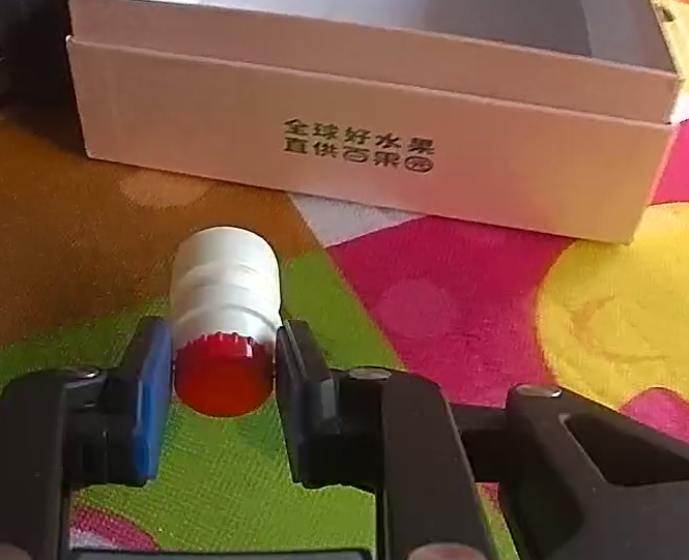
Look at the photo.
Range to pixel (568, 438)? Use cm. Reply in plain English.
The camera sees pixel (568, 438) at a depth of 8.6 cm.
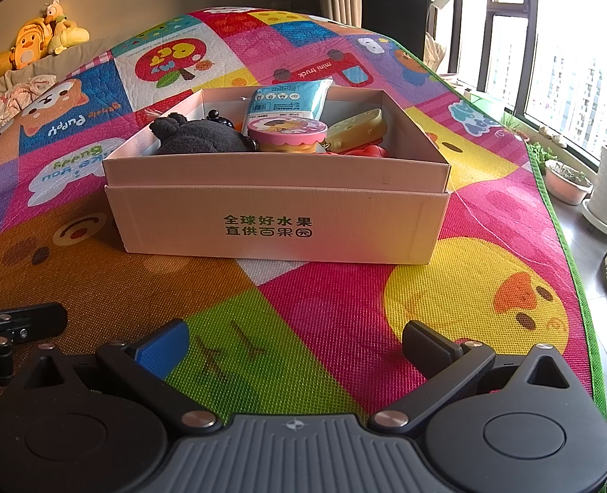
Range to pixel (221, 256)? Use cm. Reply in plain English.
The camera sees pixel (221, 256) at a depth of 19.8 cm.
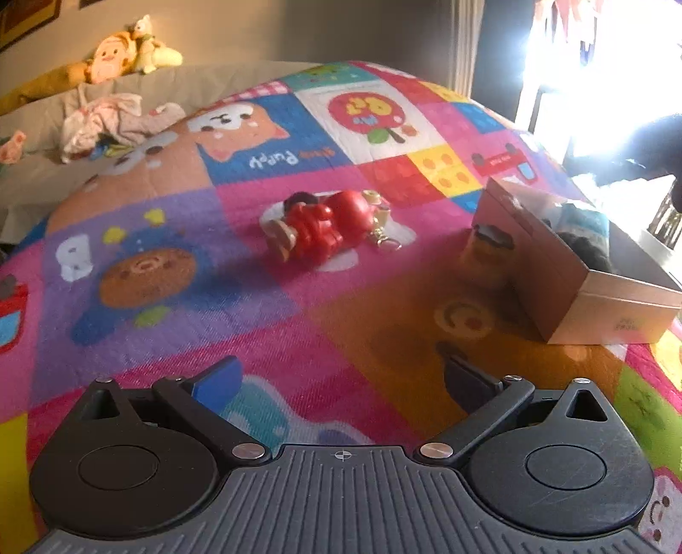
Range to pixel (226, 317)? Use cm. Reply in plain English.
The camera sees pixel (226, 317) at a depth of 19.6 cm.
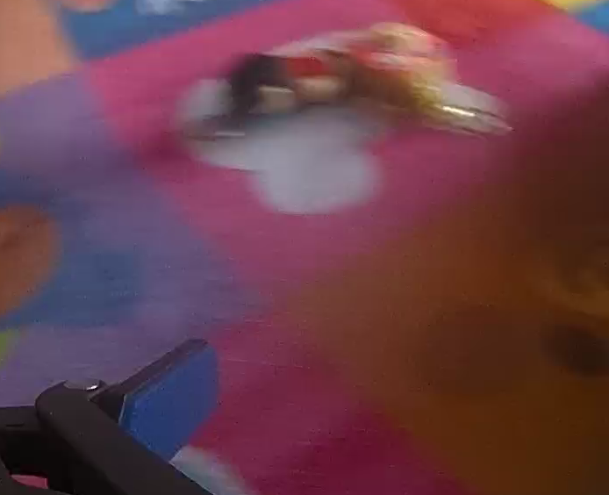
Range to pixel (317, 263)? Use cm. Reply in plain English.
The camera sees pixel (317, 263) at a depth of 23.4 cm.
